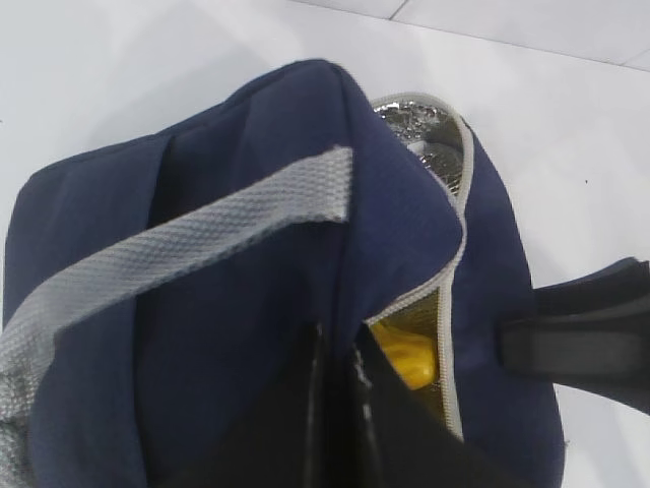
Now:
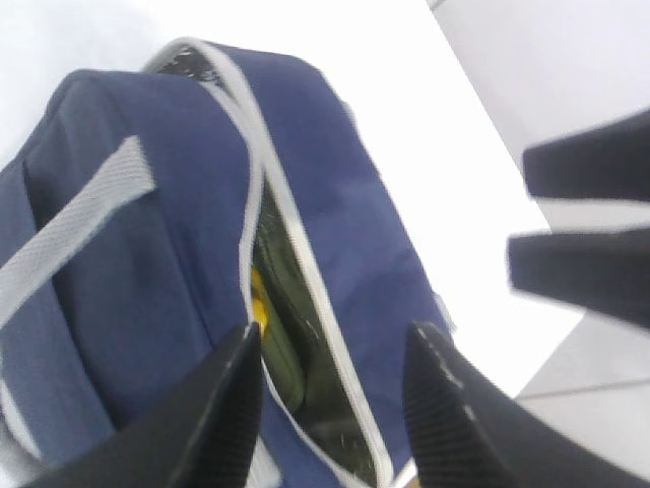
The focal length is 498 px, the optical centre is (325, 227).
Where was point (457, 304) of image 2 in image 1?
out of view
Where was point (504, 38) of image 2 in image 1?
out of view
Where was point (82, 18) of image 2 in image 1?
[452, 103]
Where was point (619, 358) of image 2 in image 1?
out of view
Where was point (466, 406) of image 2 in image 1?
on the gripper
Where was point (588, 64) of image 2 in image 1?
out of view
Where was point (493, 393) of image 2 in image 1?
on the gripper
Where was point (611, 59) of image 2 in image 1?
out of view
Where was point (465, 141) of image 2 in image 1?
out of view
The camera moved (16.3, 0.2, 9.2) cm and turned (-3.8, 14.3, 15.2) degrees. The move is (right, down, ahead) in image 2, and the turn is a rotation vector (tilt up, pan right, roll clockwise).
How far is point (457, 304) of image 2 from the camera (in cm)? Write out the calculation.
Same point in image 1: out of view, so can't triangulate
Estimated depth ~ 56.8 cm
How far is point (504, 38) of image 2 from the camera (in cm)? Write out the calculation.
Same point in image 1: out of view, so can't triangulate
Estimated depth ~ 77.6 cm
